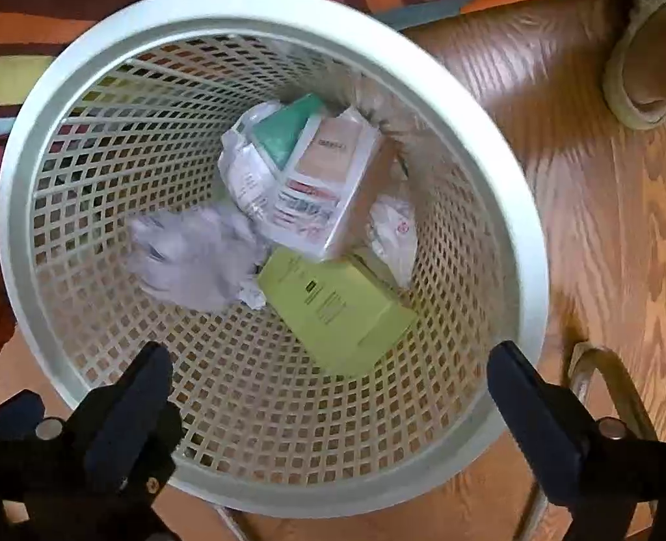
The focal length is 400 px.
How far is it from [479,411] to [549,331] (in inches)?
10.98

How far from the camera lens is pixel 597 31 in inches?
9.99

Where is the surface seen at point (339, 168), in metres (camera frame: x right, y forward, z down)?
(0.003, 0.214, -0.056)

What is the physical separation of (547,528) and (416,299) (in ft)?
1.914

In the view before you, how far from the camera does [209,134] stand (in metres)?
0.276

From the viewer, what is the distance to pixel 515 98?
29.6cm

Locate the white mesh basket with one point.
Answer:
[19, 222]

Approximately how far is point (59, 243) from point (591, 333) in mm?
479

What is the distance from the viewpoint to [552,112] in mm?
294

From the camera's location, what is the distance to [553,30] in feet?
0.863

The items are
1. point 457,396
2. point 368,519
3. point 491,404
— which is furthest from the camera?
point 368,519

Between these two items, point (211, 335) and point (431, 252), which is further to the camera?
point (211, 335)

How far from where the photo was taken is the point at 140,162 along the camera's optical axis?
0.734ft

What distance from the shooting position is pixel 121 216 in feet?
0.748

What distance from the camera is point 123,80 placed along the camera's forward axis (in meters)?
0.137

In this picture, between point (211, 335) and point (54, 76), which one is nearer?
point (54, 76)

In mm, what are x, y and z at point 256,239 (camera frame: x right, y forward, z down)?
(-51, 264, -20)

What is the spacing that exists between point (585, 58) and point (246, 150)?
30.5cm
